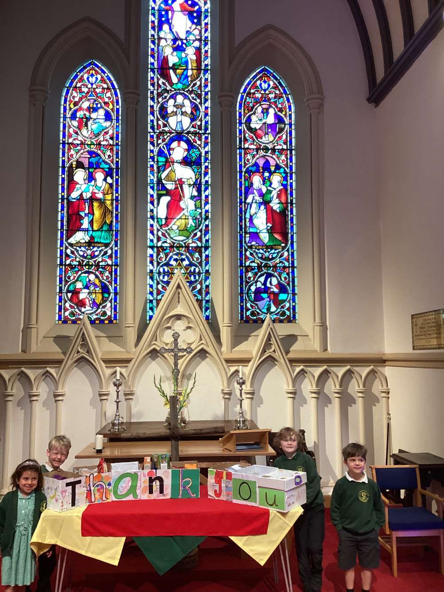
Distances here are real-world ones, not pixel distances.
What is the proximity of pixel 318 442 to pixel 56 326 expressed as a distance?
341 cm

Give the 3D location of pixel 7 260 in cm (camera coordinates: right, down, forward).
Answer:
(-254, -43, 648)

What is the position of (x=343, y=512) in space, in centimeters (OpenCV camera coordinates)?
(81, 144, 362)

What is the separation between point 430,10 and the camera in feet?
17.6

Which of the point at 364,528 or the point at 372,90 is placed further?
the point at 372,90

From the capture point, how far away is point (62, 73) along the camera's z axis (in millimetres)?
7121

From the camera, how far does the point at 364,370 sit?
6.49 m

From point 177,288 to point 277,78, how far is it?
3.28 metres

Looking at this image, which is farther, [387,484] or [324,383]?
[324,383]

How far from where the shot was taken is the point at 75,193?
6961 millimetres

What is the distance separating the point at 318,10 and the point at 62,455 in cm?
643

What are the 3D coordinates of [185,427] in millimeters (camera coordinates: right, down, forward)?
(-355, 1277, 5289)

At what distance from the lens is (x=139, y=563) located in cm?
433

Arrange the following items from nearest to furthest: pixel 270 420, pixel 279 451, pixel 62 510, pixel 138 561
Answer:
pixel 62 510
pixel 138 561
pixel 279 451
pixel 270 420

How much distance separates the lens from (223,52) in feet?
23.4

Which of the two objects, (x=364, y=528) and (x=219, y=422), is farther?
(x=219, y=422)

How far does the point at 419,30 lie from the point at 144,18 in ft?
11.8

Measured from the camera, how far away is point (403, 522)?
4.25 metres

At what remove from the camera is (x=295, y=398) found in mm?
6375

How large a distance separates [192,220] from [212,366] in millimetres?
1972

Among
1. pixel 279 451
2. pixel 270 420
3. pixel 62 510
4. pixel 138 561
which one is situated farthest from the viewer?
pixel 270 420

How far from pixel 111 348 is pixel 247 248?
2130 millimetres

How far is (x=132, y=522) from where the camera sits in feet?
10.5
